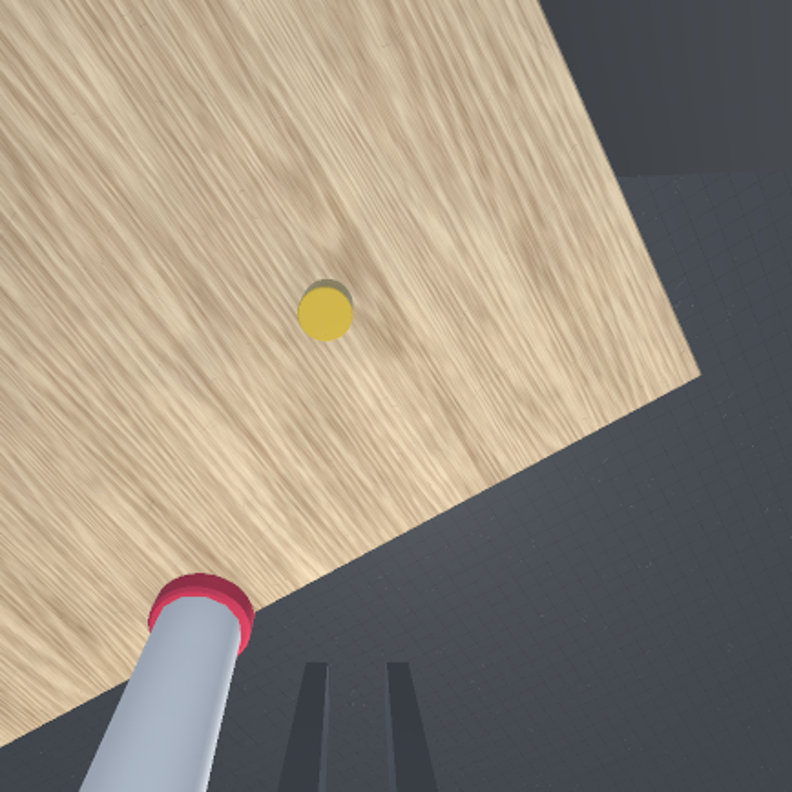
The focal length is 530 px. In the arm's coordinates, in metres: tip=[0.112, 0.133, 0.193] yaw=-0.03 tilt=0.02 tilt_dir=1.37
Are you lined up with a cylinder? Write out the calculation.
Cylinder: pixel (325, 311)
Where the gripper would land: (354, 342)
Error right in the picture: about -0.019 m
Error up in the picture: about 0.030 m
Picture right, in the arm's axes = (cos(yaw), sin(yaw)) = (cos(-0.03), sin(-0.03)) = (1.000, -0.030)
Picture up, in the arm's axes = (-sin(yaw), cos(yaw)) = (0.030, 1.000)
Move = error right * picture right + error up * picture up = -0.019 * (1.000, -0.030) + 0.030 * (0.030, 1.000) = (-0.018, 0.031) m
Target = tip + move = (0.112, 0.133) + (-0.018, 0.031) = (0.094, 0.164) m
Length of the move = sqrt((-0.018)^2 + 0.031^2) = 0.036 m
Lined up (within 0.02 m)? 0.036 >= 0.02, so no
